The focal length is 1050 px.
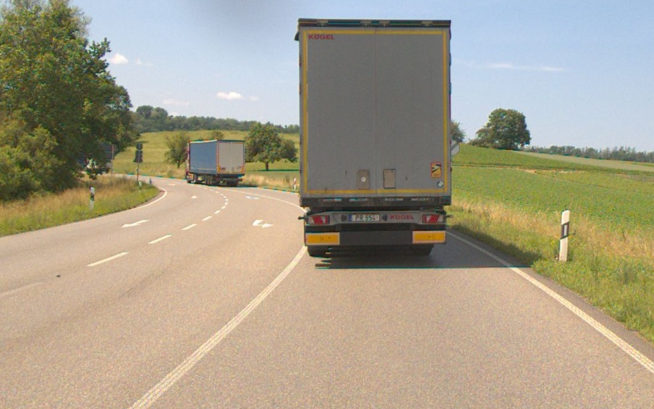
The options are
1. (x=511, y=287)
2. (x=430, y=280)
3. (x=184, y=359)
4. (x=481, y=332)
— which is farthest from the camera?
(x=430, y=280)

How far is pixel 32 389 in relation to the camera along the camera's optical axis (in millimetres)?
7920

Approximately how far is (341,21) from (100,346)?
8529 mm

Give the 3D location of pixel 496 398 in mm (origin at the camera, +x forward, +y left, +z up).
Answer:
(7393, -1196, -1305)

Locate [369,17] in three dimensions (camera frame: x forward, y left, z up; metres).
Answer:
(16.95, -0.69, 2.87)

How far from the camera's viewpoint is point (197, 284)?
15.4 m

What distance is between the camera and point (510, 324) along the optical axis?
11.1 meters

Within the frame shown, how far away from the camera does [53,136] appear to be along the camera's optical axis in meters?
72.1

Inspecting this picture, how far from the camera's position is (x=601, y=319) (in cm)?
1135

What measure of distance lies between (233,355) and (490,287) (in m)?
6.10

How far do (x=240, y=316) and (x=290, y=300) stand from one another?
5.05 ft

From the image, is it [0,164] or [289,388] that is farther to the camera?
[0,164]

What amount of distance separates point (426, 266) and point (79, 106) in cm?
6238

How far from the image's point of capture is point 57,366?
347 inches

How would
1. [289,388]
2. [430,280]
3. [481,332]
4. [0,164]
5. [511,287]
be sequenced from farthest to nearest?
[0,164] > [430,280] > [511,287] > [481,332] > [289,388]

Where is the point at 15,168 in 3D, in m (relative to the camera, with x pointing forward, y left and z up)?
(53.08, 15.09, 1.70)

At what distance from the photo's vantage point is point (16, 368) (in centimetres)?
866

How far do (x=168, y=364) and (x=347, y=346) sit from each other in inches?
67.7

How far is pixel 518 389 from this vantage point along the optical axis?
299 inches

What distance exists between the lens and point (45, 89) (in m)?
74.2

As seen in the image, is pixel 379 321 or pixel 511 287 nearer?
pixel 379 321

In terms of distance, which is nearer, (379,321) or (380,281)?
(379,321)

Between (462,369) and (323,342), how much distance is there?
184 cm
